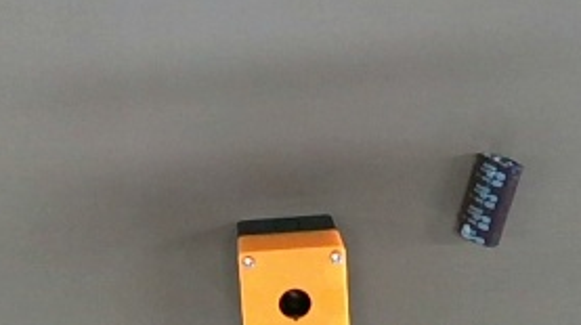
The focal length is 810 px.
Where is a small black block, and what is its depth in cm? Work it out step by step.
Pixel: (489, 200)
Endpoints: (473, 241), (502, 156)
Size in pixels = sqrt((502 - 473)**2 + (241 - 156)**2) = 90 px
Physical size ~ 6.5 cm
Distance = focal length * physical size / size in pixels = 810 * 6.5 / 90 = 58.5 cm
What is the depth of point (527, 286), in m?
0.61
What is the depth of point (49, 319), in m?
0.61
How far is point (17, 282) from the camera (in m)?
0.61
